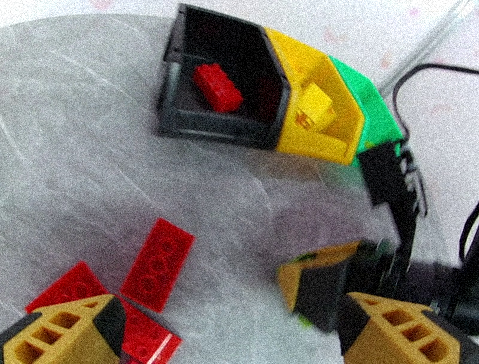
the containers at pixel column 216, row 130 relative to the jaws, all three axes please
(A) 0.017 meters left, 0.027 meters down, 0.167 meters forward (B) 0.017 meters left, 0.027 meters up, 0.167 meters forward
B
